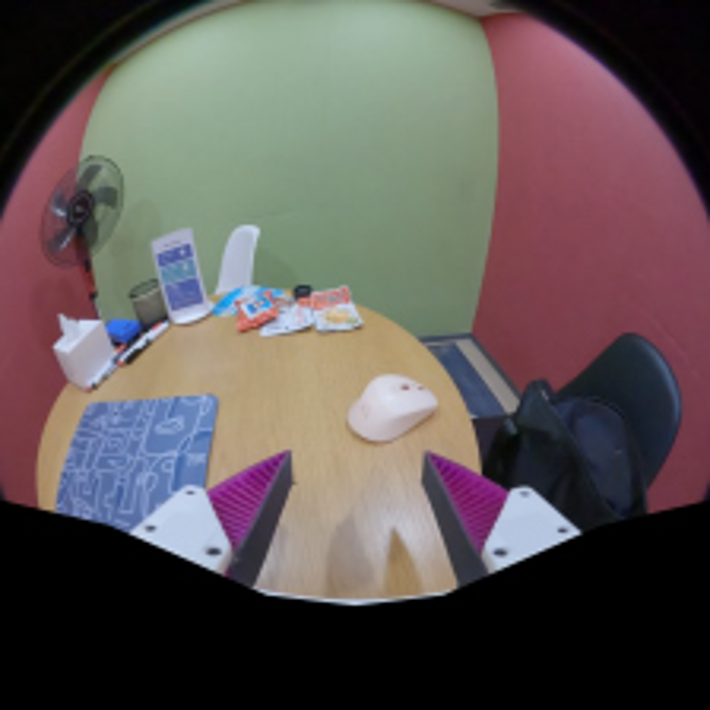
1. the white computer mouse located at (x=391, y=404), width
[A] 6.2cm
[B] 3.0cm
A
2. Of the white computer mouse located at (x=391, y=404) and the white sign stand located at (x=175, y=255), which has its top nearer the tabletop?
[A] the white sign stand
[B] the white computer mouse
B
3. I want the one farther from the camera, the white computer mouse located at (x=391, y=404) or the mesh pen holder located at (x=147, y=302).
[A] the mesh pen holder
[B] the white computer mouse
A
